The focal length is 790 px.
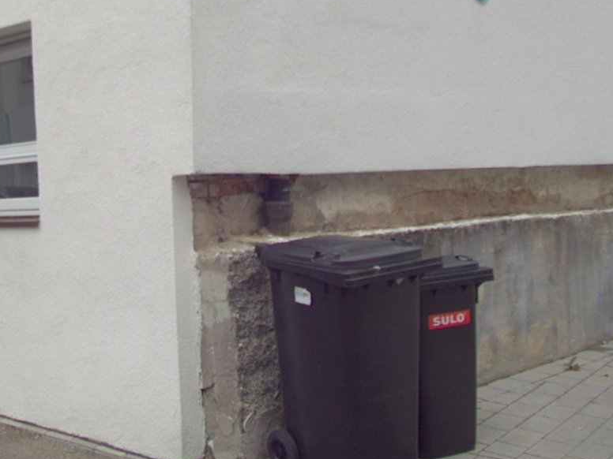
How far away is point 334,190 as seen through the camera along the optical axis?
449cm

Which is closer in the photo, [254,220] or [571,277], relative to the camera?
[254,220]

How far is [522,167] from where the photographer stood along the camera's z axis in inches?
227

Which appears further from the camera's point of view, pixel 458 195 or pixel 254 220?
pixel 458 195

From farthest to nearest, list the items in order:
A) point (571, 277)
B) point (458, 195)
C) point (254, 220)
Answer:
point (571, 277) → point (458, 195) → point (254, 220)

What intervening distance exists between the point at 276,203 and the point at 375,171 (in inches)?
34.2

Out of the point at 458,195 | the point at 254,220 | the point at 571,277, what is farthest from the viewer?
the point at 571,277

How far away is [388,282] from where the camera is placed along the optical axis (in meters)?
3.38

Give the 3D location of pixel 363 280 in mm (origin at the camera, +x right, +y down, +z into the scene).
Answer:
(214, 194, 3269)

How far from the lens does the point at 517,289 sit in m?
5.64

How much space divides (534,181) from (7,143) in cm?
359

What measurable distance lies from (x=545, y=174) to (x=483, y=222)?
117 cm

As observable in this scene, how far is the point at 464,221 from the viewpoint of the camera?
4.93 meters

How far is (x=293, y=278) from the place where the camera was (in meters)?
3.55

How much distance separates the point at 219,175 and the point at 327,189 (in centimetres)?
75

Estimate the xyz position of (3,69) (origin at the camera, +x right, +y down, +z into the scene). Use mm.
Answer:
(-2190, -1142, 5414)

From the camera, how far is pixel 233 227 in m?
4.02

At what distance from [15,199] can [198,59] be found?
96.6 inches

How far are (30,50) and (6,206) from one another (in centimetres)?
96

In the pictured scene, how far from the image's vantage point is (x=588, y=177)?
21.0 feet

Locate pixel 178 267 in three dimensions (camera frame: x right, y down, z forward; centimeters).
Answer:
(-61, 18, 372)

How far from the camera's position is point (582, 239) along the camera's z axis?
5.87 metres
